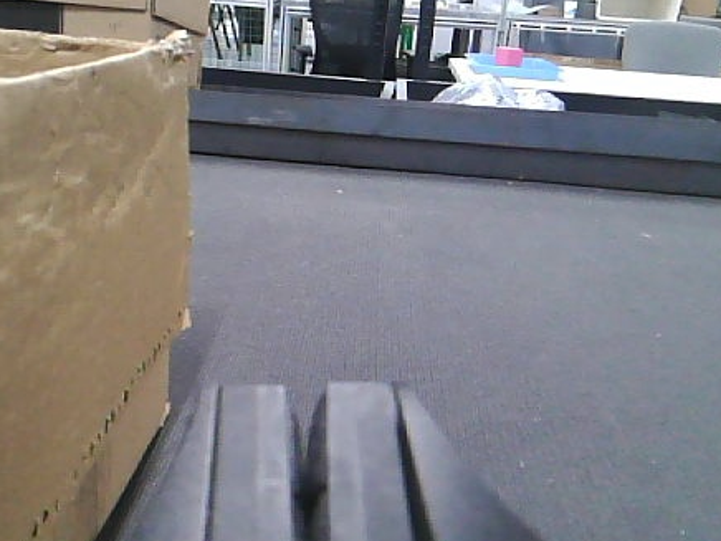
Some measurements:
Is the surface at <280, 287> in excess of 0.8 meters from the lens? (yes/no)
no
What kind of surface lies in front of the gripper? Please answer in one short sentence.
It is a flat, dark grey surface with a fine texture.
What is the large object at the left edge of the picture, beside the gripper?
A cardboard box
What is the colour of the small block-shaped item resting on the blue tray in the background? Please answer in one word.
Pink
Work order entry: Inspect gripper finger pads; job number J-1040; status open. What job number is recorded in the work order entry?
The recorded job number is J-1040.
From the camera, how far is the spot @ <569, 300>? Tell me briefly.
Estimated at 0.644 meters.
